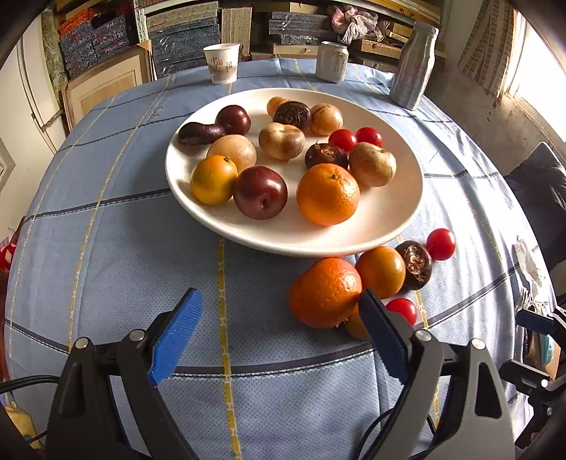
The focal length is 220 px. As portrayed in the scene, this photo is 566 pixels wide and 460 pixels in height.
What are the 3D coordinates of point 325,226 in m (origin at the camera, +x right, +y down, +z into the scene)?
(0.035, -0.006, 0.161)

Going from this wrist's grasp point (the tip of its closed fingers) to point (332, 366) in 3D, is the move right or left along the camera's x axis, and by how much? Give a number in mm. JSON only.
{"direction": "right", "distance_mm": 36}

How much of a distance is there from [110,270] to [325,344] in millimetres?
189

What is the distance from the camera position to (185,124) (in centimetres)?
17.5

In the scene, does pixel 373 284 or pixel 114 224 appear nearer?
pixel 373 284

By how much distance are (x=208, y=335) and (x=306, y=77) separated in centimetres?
49.5

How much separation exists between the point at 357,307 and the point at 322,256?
0.041 m

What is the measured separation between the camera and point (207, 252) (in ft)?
0.541

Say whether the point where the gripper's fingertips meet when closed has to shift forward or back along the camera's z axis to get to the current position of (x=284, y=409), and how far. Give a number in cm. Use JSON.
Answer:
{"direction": "back", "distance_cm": 2.2}

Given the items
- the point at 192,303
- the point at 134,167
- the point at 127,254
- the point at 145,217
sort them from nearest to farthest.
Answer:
the point at 192,303, the point at 127,254, the point at 145,217, the point at 134,167

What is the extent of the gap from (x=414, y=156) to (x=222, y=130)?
0.665 ft

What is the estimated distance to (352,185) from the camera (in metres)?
0.145

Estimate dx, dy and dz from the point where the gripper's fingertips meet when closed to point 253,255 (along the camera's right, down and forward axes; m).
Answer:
(-0.020, -0.018, 0.036)

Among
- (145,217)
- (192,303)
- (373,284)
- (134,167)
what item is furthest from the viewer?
(134,167)

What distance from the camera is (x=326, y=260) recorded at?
12.4 centimetres

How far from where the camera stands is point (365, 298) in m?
0.105

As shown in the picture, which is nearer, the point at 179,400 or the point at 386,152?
the point at 179,400

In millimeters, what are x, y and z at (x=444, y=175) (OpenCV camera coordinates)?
(235, -83, 238)

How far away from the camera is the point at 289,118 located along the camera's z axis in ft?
0.695

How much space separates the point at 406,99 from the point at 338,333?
0.462 meters

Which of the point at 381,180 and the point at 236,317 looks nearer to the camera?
the point at 236,317

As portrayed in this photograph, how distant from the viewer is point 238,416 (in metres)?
0.104

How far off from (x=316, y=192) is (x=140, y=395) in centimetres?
14.5

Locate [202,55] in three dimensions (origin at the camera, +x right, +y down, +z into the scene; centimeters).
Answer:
(-43.0, -99.7, 85.1)

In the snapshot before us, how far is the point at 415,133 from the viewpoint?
0.290 metres

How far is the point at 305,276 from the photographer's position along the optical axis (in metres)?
0.120

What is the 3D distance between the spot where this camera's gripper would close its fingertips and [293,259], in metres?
0.040
